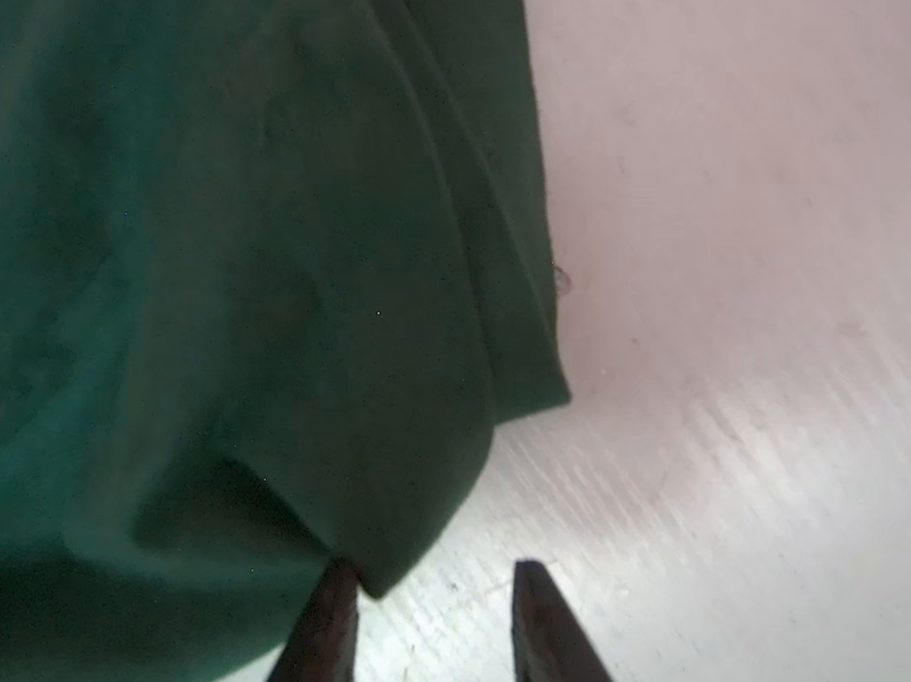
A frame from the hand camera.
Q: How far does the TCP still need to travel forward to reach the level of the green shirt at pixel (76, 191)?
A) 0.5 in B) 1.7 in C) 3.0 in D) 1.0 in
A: B
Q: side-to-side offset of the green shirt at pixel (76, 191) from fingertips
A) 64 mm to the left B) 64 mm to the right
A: A
